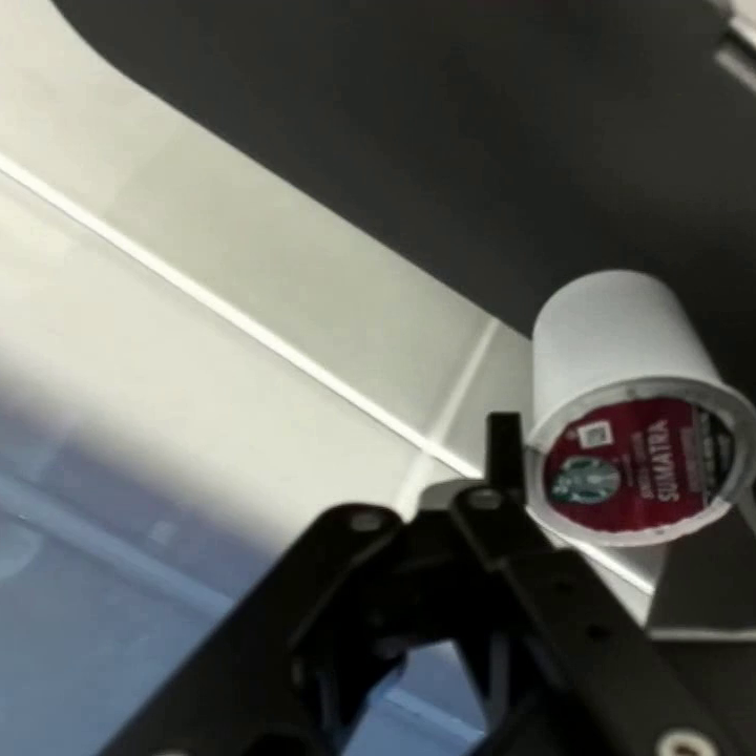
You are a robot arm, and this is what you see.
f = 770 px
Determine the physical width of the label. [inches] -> 1.5
